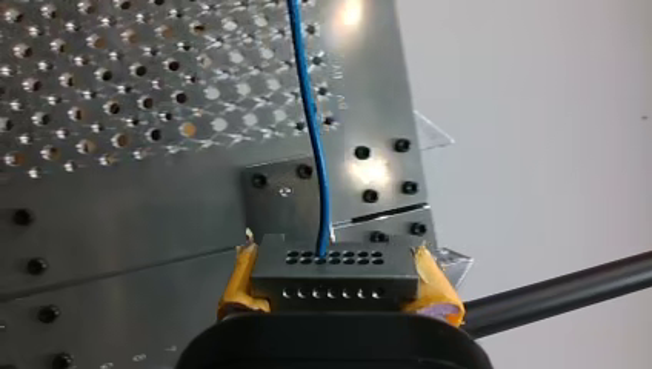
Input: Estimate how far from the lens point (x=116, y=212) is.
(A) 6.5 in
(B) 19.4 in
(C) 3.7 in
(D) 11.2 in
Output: (D) 11.2 in
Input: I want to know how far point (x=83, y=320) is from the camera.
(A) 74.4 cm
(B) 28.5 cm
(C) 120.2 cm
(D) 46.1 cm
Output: (B) 28.5 cm
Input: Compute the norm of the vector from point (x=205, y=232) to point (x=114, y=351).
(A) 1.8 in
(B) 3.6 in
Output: (B) 3.6 in
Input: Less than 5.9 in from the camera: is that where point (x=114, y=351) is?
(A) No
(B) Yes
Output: (A) No
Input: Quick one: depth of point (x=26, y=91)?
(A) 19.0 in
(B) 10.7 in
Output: (B) 10.7 in
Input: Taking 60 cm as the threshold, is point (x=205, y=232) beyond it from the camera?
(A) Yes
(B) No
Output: (B) No
